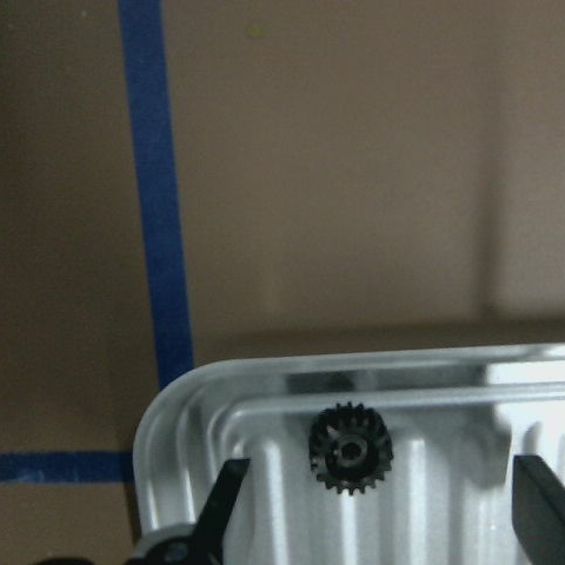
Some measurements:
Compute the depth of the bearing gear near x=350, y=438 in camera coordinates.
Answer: 0.139 m
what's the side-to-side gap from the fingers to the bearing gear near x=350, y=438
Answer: 0.009 m left
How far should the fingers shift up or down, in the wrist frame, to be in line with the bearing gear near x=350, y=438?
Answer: 0.021 m up
